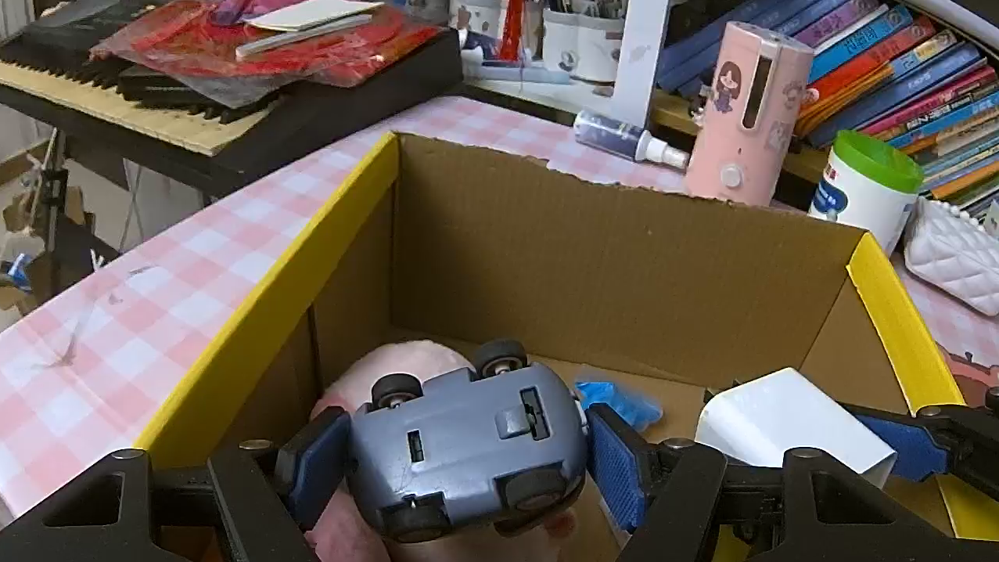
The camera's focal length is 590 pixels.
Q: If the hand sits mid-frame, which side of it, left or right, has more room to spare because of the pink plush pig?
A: right
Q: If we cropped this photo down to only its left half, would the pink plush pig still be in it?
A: yes
